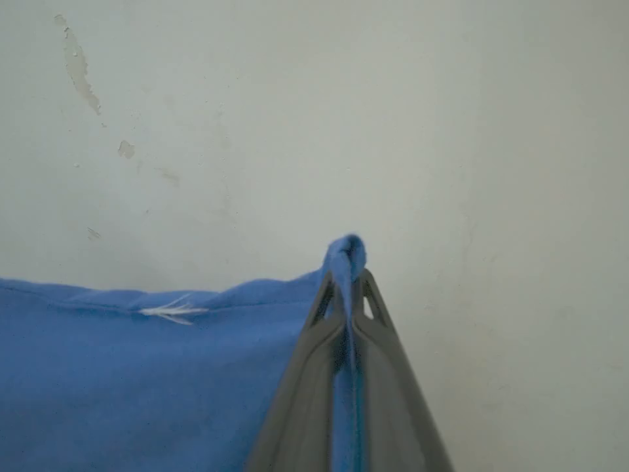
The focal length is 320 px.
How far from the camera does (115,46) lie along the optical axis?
1.122 ft

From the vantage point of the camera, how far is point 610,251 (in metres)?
0.295

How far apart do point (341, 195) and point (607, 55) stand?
0.859 ft

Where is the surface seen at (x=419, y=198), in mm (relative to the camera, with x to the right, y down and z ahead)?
(105, -37, 318)

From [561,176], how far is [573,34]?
125 millimetres

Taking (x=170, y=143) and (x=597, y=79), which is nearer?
(x=597, y=79)

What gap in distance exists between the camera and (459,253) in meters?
0.320

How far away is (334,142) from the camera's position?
31.8cm

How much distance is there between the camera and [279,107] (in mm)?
323

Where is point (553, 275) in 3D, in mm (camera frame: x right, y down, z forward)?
(247, 41, 308)

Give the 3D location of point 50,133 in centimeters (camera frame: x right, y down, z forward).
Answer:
(-28.4, -11.1, 36.8)

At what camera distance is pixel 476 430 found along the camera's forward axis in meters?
0.373

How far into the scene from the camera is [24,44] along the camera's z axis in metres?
0.381

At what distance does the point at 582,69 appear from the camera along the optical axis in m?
0.251

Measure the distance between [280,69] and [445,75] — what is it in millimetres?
159

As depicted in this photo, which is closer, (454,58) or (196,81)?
(454,58)

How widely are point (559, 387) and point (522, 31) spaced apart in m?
0.377

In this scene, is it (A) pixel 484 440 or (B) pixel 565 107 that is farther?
(A) pixel 484 440

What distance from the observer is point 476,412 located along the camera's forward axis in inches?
14.37

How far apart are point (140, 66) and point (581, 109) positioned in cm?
42.8

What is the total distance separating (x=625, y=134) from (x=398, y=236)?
22.8 cm
